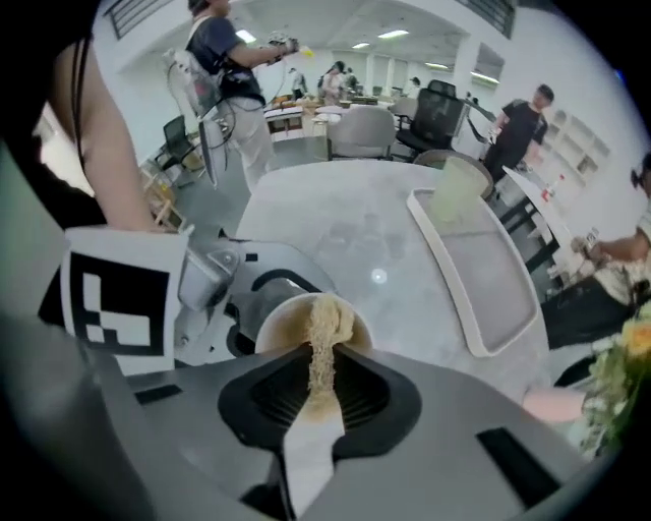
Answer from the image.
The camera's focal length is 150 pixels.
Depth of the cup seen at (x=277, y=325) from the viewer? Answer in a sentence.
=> Relative to the camera, the cup seen at (x=277, y=325) sits at a depth of 11.5 cm.
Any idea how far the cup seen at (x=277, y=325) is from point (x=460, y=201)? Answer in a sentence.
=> The vector from the cup seen at (x=277, y=325) to point (x=460, y=201) has a length of 31.9 cm.
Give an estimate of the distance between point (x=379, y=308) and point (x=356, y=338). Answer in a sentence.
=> In the real scene, point (x=379, y=308) and point (x=356, y=338) are separated by 9.2 cm, point to point.
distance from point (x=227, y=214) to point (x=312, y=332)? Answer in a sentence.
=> The distance from point (x=227, y=214) to point (x=312, y=332) is 165.8 cm.
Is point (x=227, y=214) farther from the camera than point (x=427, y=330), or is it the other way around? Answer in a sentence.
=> Seen from the camera, of point (x=227, y=214) and point (x=427, y=330) the further one is point (x=227, y=214).
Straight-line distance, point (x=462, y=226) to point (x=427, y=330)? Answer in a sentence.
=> The 3D distance between point (x=462, y=226) and point (x=427, y=330) comes to 22.1 cm.
